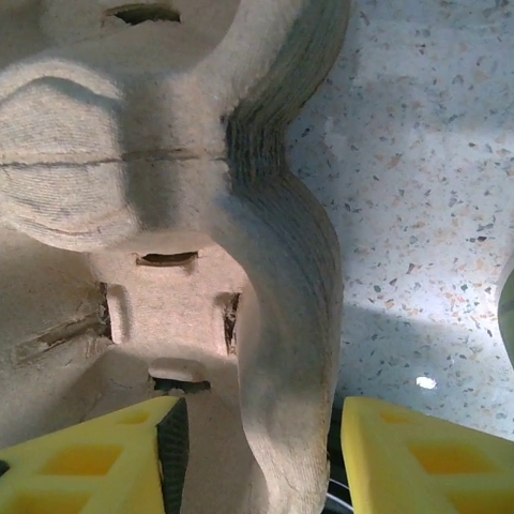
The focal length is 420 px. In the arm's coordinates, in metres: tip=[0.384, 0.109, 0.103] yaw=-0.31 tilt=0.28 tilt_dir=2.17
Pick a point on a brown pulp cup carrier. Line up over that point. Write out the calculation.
Brown pulp cup carrier: pixel (125, 161)
Spot straight below the gripper: (261, 417)
Gap right in the image ≈ -0.025 m
Gap up in the image ≈ 0.056 m
Image right, in the arm's axes = (cos(yaw), sin(yaw)) = (cos(-0.31), sin(-0.31)) = (0.952, -0.305)
Image up, in the arm's axes = (-sin(yaw), cos(yaw)) = (0.305, 0.952)
Move = gap right · image right + gap up · image up = -0.025 · (0.952, -0.305) + 0.056 · (0.305, 0.952) = (-0.007, 0.061) m
Goal = tip + move = (0.384, 0.109) + (-0.007, 0.061) = (0.377, 0.170) m
Distance to move = √((-0.007)² + 0.061²) = 0.061 m
Lined up before moving (within 0.02 m)? 0.061 ≥ 0.02, so no
